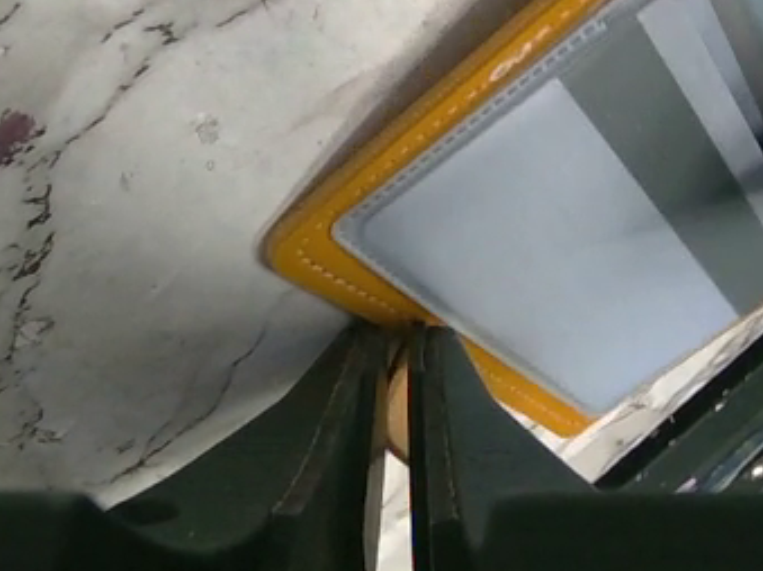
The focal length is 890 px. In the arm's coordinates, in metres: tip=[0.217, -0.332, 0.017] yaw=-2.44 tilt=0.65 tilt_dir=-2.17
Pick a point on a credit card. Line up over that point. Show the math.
Credit card: pixel (543, 248)
Where the gripper would land: (397, 344)
Offset right in the image ≈ 0.024 m
Offset up in the image ≈ 0.015 m
Image right, in the arm's axes = (cos(yaw), sin(yaw)) = (cos(-2.44), sin(-2.44)) = (-0.764, -0.645)
Image up, in the arm's axes = (-sin(yaw), cos(yaw)) = (0.645, -0.764)
Move = offset right · image right + offset up · image up = 0.024 · (-0.764, -0.645) + 0.015 · (0.645, -0.764) = (-0.009, -0.027) m
Goal = tip + move = (0.217, -0.332) + (-0.009, -0.027) = (0.208, -0.359) m
Length of the move = √((-0.009)² + (-0.027)²) = 0.028 m
Already lined up (within 0.02 m)? 0.028 ≥ 0.02, so no
